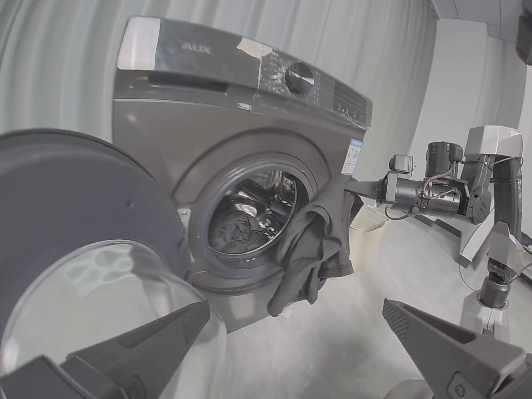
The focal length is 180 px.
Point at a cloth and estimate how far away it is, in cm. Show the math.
Position in the image: (312, 251)
Edges: (279, 241), (349, 252)
Apparent span = sqrt((349 - 279)^2 + (252 - 241)^2) = 71 px
True span: about 13.0 cm
Depth = focal length * true span / apparent span = 180 * 13.0 / 71 = 33.0 cm
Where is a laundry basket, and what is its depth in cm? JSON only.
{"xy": [369, 238], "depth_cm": 96.5}
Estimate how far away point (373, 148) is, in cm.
160.2
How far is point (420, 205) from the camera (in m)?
0.278
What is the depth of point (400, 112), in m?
1.611
